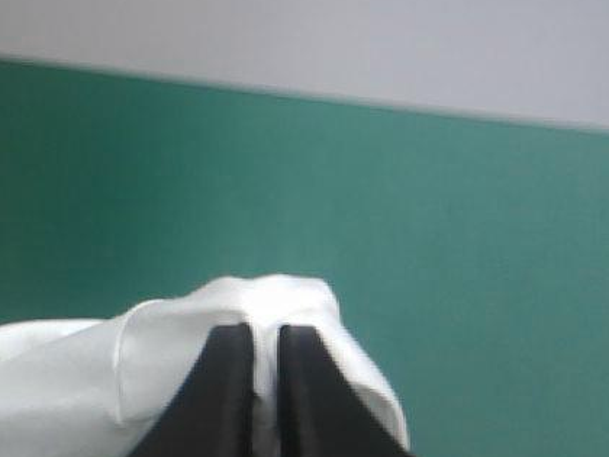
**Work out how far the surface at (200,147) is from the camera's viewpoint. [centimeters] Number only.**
67.5

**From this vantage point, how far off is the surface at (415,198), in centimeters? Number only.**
64.9

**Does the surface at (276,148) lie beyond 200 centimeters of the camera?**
no

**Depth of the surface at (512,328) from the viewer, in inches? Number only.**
22.7

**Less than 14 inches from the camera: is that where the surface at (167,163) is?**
no

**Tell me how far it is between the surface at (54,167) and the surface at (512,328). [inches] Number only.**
16.6

